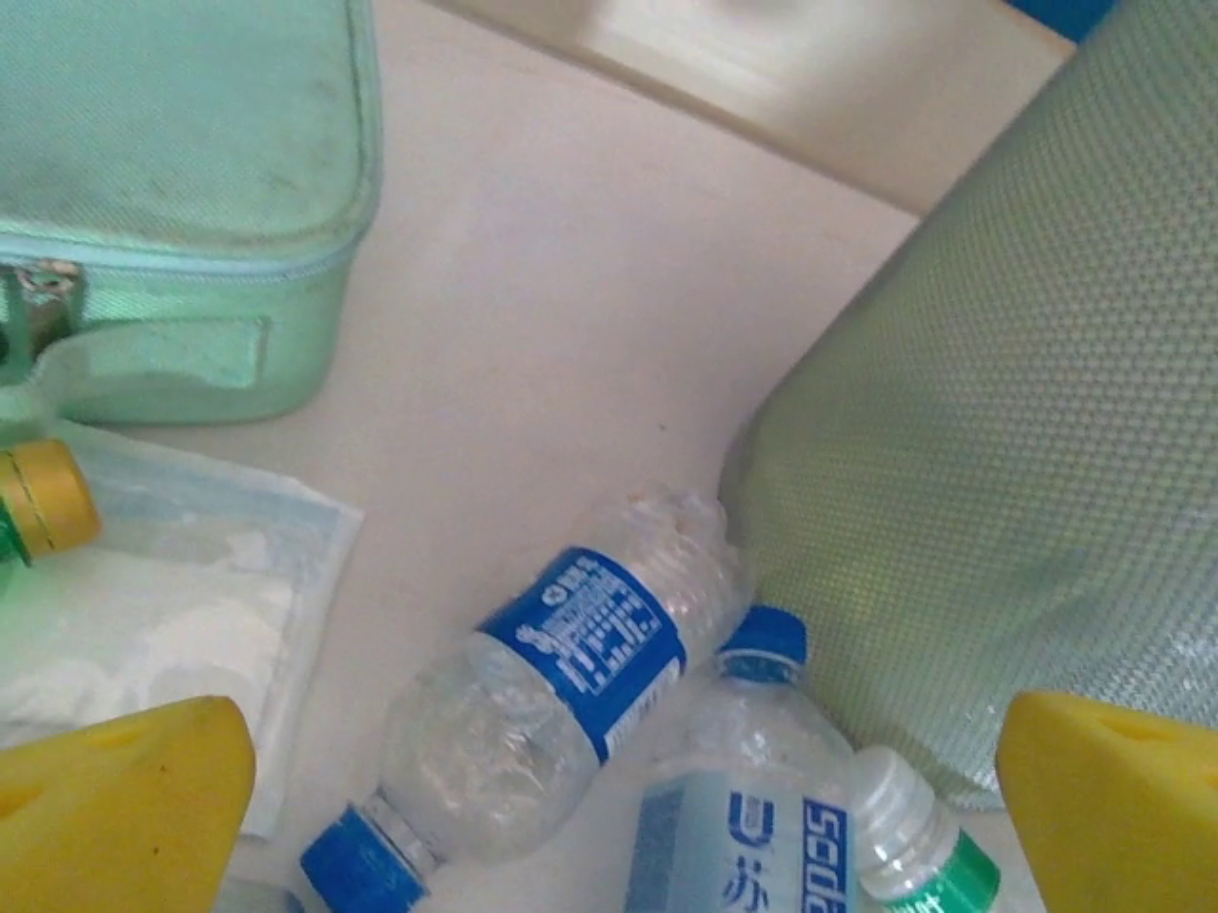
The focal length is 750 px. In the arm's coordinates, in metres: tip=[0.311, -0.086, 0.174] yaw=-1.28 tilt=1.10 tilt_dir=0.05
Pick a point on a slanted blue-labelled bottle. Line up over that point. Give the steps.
Slanted blue-labelled bottle: pixel (501, 737)
Where the gripper would land: (409, 846)
Error right in the picture: about 0.017 m
Error up in the picture: about 0.025 m
Picture right, in the arm's axes = (cos(yaw), sin(yaw)) = (cos(-1.28), sin(-1.28)) = (0.287, -0.958)
Picture up, in the arm's axes = (-sin(yaw), cos(yaw)) = (0.958, 0.287)
Move = error right * picture right + error up * picture up = 0.017 * (0.287, -0.958) + 0.025 * (0.958, 0.287) = (0.029, -0.009) m
New position = tip + move = (0.311, -0.086) + (0.029, -0.009) = (0.340, -0.095) m
Distance to move = sqrt(0.029^2 + (-0.009)^2) = 0.030 m
Lined up before moving (within 0.02 m)? 0.030 >= 0.02, so no
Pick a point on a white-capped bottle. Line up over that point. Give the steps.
White-capped bottle: pixel (920, 864)
Where the gripper would land: (409, 846)
Error right in the picture: about 0.164 m
Error up in the picture: about 0.002 m
Picture right, in the arm's axes = (cos(yaw), sin(yaw)) = (cos(-1.28), sin(-1.28)) = (0.287, -0.958)
Picture up, in the arm's axes = (-sin(yaw), cos(yaw)) = (0.958, 0.287)
Move = error right * picture right + error up * picture up = 0.164 * (0.287, -0.958) + 0.002 * (0.958, 0.287) = (0.049, -0.157) m
New position = tip + move = (0.311, -0.086) + (0.049, -0.157) = (0.360, -0.243) m
Distance to move = sqrt(0.049^2 + (-0.157)^2) = 0.164 m
Lined up before moving (within 0.02 m)? 0.164 >= 0.02, so no
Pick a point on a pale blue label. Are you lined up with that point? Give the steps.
Pale blue label: pixel (726, 845)
Where the gripper would land: (409, 846)
Error right in the picture: about 0.081 m
Error up in the picture: about 0.002 m
Picture right, in the arm's axes = (cos(yaw), sin(yaw)) = (cos(-1.28), sin(-1.28)) = (0.287, -0.958)
Picture up, in the arm's axes = (-sin(yaw), cos(yaw)) = (0.958, 0.287)
Move = error right * picture right + error up * picture up = 0.081 * (0.287, -0.958) + 0.002 * (0.958, 0.287) = (0.025, -0.077) m
New position = tip + move = (0.311, -0.086) + (0.025, -0.077) = (0.336, -0.163) m
Distance to move = sqrt(0.025^2 + (-0.077)^2) = 0.081 m
Lined up (within 0.02 m)? 0.081 >= 0.02, so no
